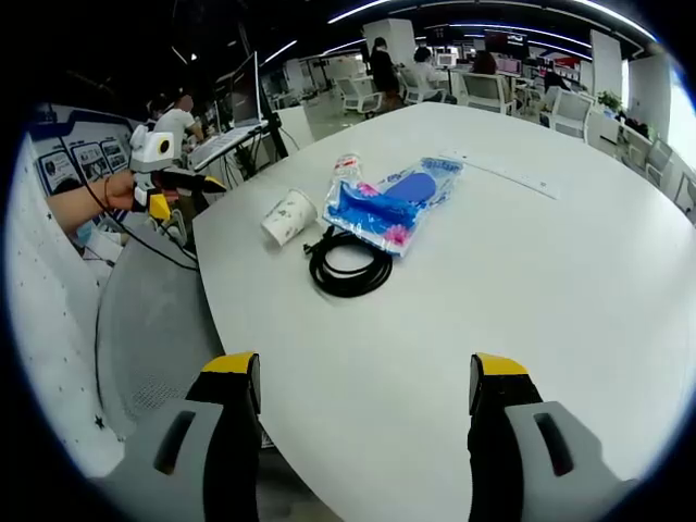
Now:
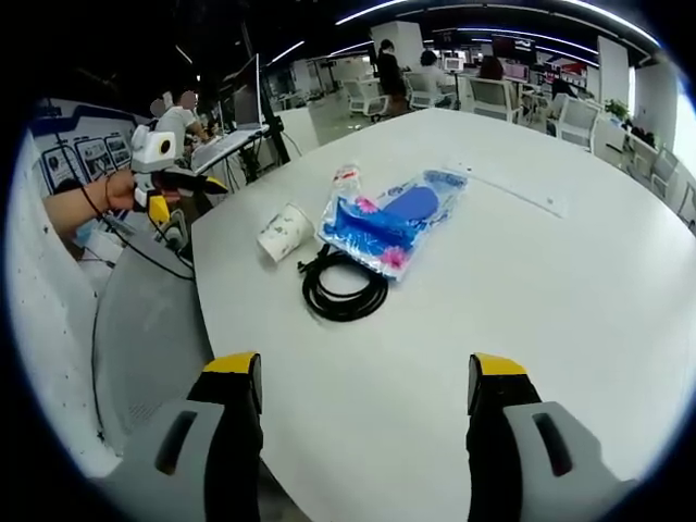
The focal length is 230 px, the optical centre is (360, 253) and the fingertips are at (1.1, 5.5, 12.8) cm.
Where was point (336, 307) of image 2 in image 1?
[342, 283]
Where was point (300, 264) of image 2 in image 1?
[306, 246]
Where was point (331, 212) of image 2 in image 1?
[334, 195]
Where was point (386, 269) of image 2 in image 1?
[390, 245]
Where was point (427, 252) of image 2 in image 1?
[428, 230]
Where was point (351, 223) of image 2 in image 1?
[354, 205]
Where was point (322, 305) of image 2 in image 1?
[329, 282]
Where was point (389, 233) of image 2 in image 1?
[391, 212]
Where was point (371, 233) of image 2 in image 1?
[374, 213]
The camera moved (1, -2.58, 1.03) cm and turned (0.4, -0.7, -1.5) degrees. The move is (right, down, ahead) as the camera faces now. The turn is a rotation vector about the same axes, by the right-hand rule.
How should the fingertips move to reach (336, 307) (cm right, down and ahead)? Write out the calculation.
Match in image 1: (342, 283)
Lens distortion: small
With the camera's turn undone = (342, 283) rotated by (-0.4, 0.7, 1.5) degrees = (344, 284)
Disparity in y = 284 - 307 = -23 px
Pixels from centre = 284 - 253 = 31 px
Depth = (focal length * move down - pixels from centre * move ahead) / disparity = (230 * (-2.58) - 31 * 1.03) / (-23) = (-593.4 - 31.93) / (-23) = -625.33 / (-23) = 27.2 cm
Right of the camera = (x - centre x) * depth / focal length = (336 - 360) * 27.2 / 230 = -2.8 cm
Down from the camera = (y - centre y) * depth / focal length = (307 - 253) * 27.2 / 230 = 6.4 cm
Offset = (right, down, depth) - fingertips = (-2.8, 6.4, 27.2) - (1.1, 5.5, 12.8) = (-3.9, 0.9, 14.4) cm
If I closed now, would that point be between the fingertips? no
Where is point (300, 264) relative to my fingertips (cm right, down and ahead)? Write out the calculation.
Match in image 1: (306, 246)
Lens distortion: small
With the camera's turn undone = (306, 246) rotated by (-0.4, 0.7, 1.5) degrees = (309, 246)
Disparity in y = 246 - 264 = -18 px
Pixels from centre = 246 - 253 = -7 px
Depth = (focal length * move down - pixels from centre * move ahead) / disparity = (230 * (-2.58) - (-7) * 1.03) / (-18) = (-593.4 - (-7.21)) / (-18) = -586.19 / (-18) = 32.6 cm
Right of the camera: about -8.6 cm
Down from the camera: about 1.7 cm
Offset = (right, down, depth) - fingertips = (-8.6, 1.7, 32.6) - (1.1, 5.5, 12.8) = (-9.7, -3.8, 19.8) cm
If I closed now, would that point be between the fingertips? no
